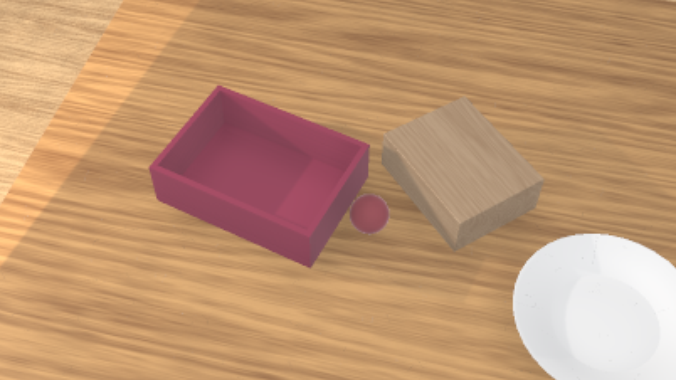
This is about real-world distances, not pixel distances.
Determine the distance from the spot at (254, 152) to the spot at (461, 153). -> About 239 millimetres.
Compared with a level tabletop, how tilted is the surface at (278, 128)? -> About 90°.
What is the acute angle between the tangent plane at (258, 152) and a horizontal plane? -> About 0°.
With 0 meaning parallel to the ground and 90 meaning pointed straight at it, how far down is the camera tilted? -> About 53°.
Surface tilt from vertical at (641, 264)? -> About 65°.
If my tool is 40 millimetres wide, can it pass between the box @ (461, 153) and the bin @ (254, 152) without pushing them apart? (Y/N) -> N.
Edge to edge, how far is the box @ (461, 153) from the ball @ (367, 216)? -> About 38 millimetres.
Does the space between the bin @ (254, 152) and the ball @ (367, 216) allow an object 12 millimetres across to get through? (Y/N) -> N.
